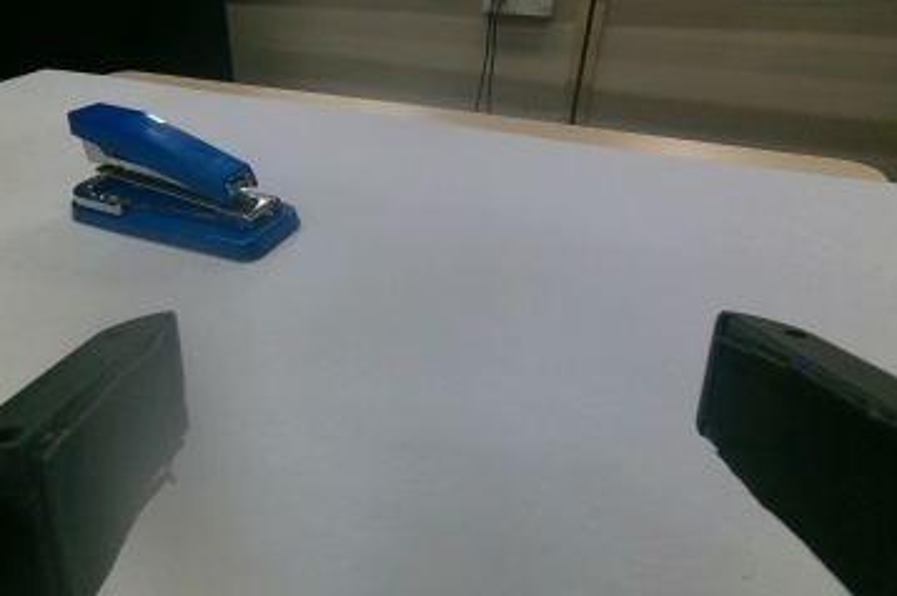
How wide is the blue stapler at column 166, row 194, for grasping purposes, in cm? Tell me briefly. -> Looks like 5.7 cm.
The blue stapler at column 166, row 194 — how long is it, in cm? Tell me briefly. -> Best guess, 11.8 cm.
